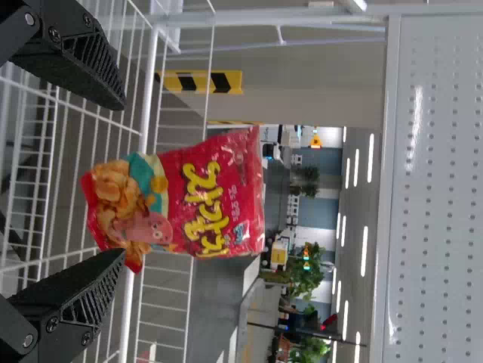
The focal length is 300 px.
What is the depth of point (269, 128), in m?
4.428
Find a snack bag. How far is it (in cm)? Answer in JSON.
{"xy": [190, 200], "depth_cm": 33.6}
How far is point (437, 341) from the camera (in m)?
0.355
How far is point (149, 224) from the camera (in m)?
0.334
